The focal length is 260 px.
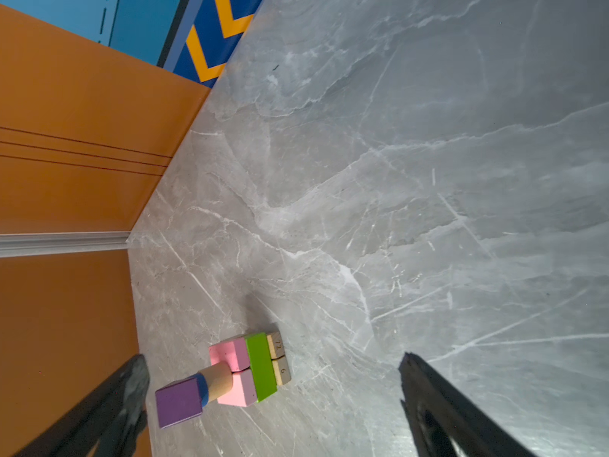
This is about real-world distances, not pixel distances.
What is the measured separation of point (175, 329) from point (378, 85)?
1.775 ft

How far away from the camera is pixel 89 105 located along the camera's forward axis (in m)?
0.379

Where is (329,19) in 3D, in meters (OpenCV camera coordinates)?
(0.023, -0.196, 0.256)

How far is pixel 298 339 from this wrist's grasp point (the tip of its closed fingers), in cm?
20.7

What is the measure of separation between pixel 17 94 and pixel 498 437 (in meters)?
0.575

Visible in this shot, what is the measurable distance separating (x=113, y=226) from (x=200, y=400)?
0.715 meters

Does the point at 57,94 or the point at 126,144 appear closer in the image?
the point at 57,94

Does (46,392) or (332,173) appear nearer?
(332,173)

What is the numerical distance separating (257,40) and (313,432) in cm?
44.3

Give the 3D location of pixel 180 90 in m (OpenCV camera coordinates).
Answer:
(-0.219, -0.228, 0.424)

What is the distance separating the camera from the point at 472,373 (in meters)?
0.190

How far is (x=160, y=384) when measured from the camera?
22.69 inches

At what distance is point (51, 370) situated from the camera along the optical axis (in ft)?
1.873

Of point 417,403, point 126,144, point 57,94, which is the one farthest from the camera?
point 126,144

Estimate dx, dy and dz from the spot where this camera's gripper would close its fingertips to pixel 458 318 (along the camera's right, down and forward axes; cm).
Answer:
(11.8, 1.1, 10.0)

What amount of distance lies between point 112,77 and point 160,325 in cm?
48.3

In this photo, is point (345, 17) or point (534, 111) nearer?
point (534, 111)

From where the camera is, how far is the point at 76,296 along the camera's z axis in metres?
0.650

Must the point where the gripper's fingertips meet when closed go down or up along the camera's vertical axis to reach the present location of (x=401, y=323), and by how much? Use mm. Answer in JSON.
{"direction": "down", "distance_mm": 23}

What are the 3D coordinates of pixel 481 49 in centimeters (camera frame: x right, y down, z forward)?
(11.5, -11.1, 18.1)

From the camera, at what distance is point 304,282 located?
0.284m

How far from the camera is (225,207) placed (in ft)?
1.263

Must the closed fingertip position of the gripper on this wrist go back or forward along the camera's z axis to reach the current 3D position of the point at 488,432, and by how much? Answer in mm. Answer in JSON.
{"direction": "back", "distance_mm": 28}

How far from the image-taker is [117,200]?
24.56 inches

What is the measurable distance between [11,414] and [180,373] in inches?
16.41

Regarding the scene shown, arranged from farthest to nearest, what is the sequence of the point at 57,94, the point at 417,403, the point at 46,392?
the point at 46,392, the point at 57,94, the point at 417,403

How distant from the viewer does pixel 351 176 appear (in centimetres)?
24.5
